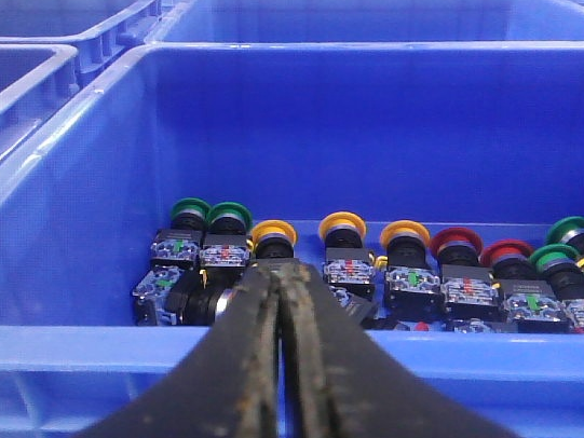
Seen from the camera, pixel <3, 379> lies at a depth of 15 cm.
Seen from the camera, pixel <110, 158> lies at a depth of 32 cm.
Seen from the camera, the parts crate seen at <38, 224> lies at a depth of 23 cm.
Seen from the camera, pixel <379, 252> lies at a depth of 44 cm.
